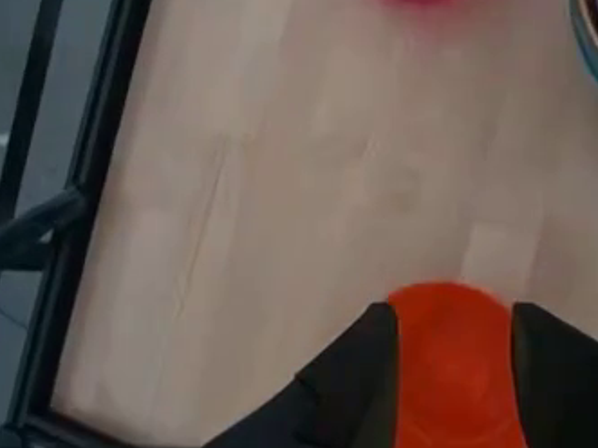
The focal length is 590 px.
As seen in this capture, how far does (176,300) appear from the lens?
0.471 metres

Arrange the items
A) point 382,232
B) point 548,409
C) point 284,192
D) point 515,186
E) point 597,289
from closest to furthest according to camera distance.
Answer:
point 548,409
point 597,289
point 515,186
point 382,232
point 284,192

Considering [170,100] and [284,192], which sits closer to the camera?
[284,192]

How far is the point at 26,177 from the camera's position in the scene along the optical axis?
63.26 inches

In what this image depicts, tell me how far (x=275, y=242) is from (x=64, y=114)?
4.245ft

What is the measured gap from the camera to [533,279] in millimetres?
350

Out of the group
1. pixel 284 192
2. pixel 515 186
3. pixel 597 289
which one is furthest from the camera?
pixel 284 192

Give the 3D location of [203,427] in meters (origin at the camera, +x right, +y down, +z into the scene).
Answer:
(-0.069, 0.151, 0.453)

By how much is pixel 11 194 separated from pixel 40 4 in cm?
49.3

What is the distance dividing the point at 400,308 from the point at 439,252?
46 millimetres

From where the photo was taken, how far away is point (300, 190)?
1.411 feet

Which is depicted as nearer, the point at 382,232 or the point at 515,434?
the point at 515,434

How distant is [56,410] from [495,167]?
0.401 m

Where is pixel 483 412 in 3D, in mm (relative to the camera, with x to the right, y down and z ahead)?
(118, 121, 358)

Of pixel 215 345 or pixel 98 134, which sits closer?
pixel 215 345

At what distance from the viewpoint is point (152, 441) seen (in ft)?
1.547

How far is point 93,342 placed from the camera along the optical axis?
1.654 feet

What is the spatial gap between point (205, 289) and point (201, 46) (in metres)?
0.190

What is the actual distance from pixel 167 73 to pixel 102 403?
26.7 centimetres

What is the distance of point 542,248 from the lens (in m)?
0.349

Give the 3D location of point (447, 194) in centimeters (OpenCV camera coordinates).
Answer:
(9.9, -2.0, 38.0)

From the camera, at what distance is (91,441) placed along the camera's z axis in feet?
1.587

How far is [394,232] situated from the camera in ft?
1.297
